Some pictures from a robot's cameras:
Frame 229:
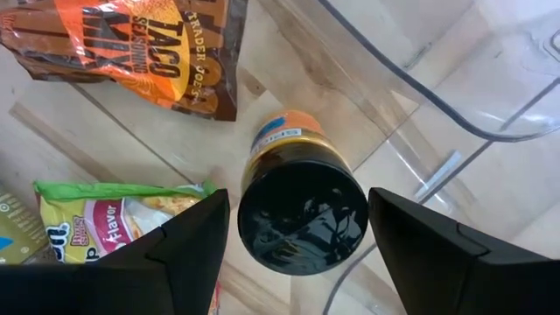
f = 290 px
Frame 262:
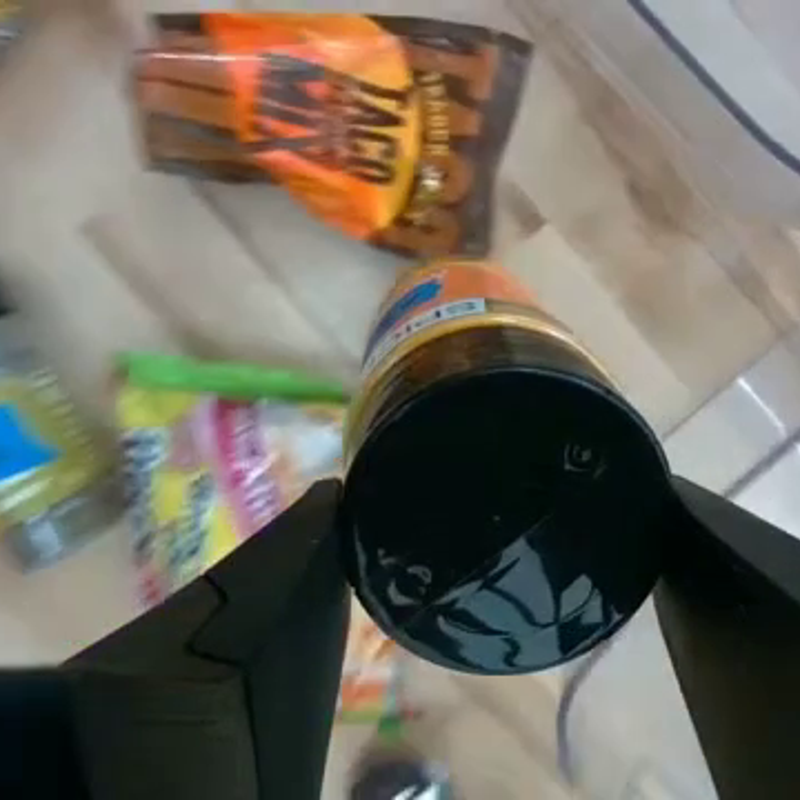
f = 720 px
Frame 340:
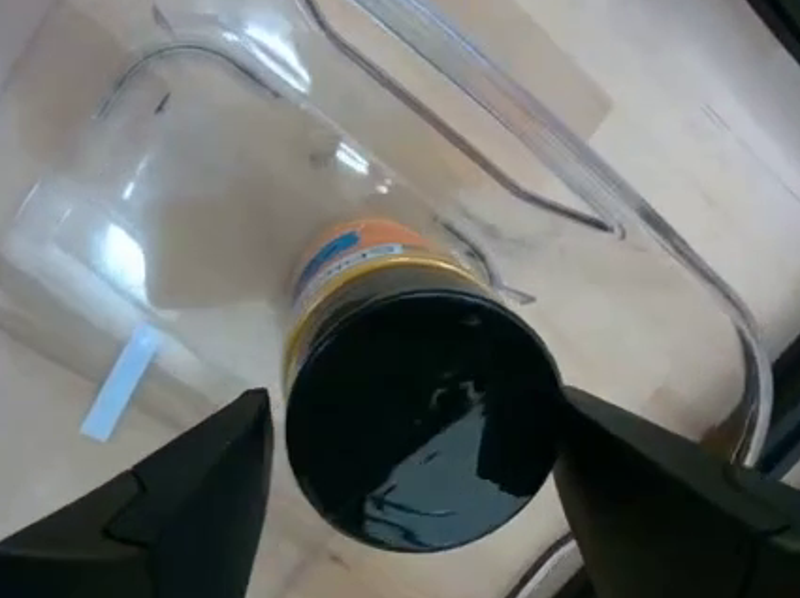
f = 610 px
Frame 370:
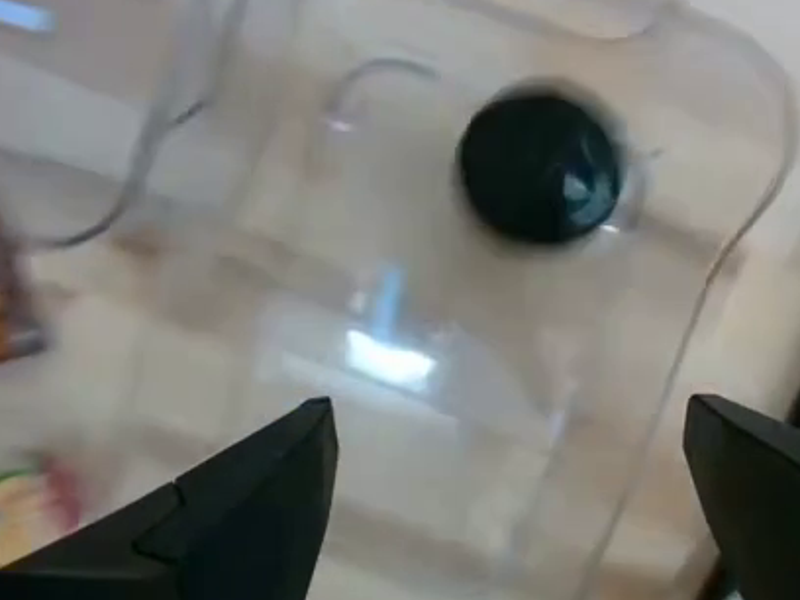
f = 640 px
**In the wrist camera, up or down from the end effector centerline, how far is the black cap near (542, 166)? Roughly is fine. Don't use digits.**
Up four centimetres.

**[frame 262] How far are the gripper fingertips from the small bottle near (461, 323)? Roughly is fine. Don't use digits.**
Three centimetres.

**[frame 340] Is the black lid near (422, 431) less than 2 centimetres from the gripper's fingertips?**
Yes.

